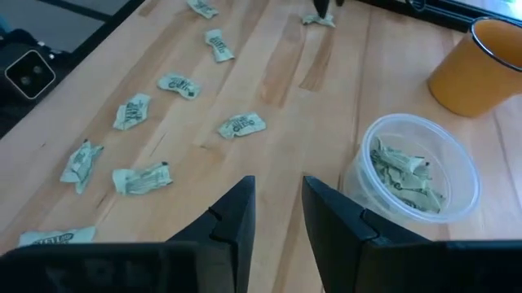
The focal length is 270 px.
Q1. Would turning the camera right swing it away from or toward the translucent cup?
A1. toward

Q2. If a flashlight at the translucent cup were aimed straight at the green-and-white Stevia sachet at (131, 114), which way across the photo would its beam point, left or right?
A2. left

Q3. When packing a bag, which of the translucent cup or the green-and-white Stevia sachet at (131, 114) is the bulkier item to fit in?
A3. the translucent cup

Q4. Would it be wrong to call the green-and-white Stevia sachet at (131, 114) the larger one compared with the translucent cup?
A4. yes

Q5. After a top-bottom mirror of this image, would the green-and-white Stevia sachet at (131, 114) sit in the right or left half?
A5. left

